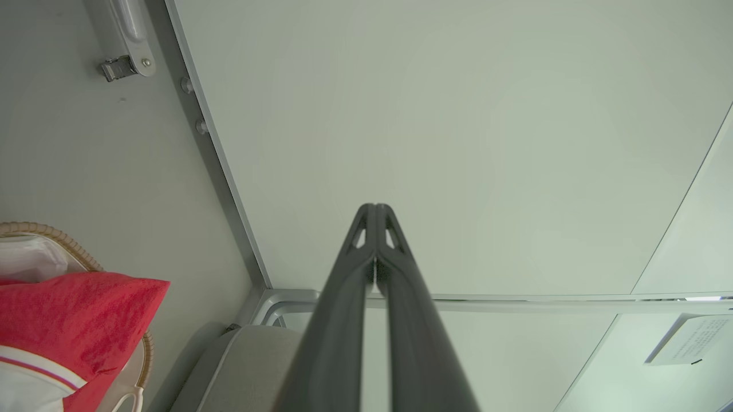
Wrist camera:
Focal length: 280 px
is pixel (513,256) more distant from the lens than pixel (141,214)
Options: Yes | No
-> Yes
is pixel (359,125) more distant from the lens than the clothing at (75,315)
Options: No | Yes
-> Yes
is pixel (365,184) more distant from the lens than pixel (472,87)
Options: Yes | No
-> Yes
is pixel (151,312) more distant from the lens than pixel (219,34)
Options: No | Yes
-> No
What's the length of the vector from pixel (219,34) to the clothing at (75,315)?
Options: 52.0 centimetres | 34.5 centimetres | 22.9 centimetres
-> 52.0 centimetres
Pixel (141,214) and pixel (359,125): distance?
Options: 30.3 centimetres | 48.0 centimetres
-> 48.0 centimetres
